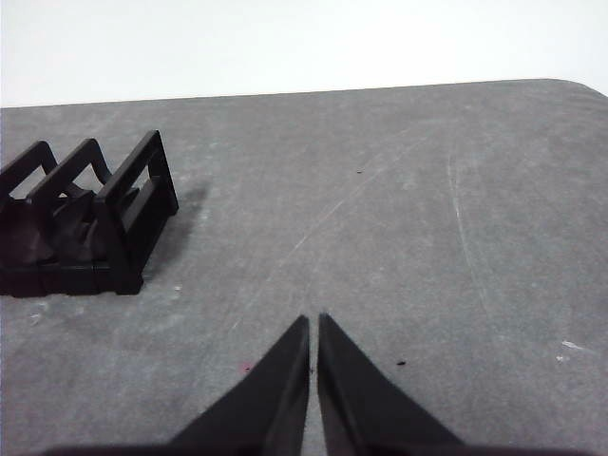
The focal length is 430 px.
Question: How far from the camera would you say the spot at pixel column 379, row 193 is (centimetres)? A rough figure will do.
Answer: ~41 centimetres

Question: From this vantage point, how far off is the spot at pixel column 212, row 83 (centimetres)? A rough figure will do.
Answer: ~68 centimetres

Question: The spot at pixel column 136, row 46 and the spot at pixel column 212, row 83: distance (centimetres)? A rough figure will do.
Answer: ~12 centimetres

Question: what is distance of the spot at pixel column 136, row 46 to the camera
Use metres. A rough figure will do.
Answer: ~0.65 metres

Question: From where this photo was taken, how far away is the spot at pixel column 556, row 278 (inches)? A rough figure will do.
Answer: ~12 inches

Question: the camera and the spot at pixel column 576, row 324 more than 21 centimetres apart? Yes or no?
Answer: yes

